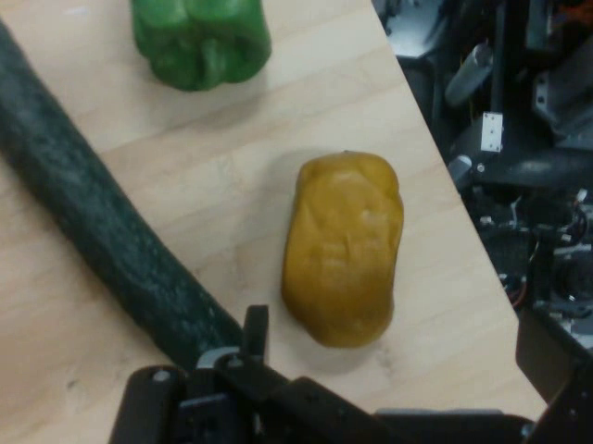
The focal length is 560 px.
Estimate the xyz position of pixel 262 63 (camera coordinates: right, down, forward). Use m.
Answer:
(-0.018, -0.083, 0.295)

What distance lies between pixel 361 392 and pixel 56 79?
23.4 cm

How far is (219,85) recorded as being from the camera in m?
0.310

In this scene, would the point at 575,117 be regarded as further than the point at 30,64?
Yes

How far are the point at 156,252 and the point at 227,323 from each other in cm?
4.8

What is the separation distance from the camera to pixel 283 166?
1.002ft

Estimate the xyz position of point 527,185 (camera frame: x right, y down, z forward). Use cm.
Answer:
(26.6, -4.2, 65.2)

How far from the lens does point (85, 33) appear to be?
1.024ft

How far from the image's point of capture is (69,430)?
284 mm

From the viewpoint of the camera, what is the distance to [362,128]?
310 mm

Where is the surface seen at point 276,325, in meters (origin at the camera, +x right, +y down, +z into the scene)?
(-0.011, 0.055, 0.294)

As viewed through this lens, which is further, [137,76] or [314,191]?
[137,76]

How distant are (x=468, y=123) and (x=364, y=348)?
0.503 metres

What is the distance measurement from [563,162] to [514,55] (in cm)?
14.0

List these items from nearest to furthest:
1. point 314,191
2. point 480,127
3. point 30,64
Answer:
point 314,191
point 30,64
point 480,127

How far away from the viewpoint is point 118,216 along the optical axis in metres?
0.268

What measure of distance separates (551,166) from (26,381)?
0.586 m

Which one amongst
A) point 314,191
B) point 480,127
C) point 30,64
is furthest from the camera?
point 480,127

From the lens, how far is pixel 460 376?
0.294 meters

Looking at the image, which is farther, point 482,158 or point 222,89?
point 482,158

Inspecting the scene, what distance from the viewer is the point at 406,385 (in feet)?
0.960

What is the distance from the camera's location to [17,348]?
11.35 inches

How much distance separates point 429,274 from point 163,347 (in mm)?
142
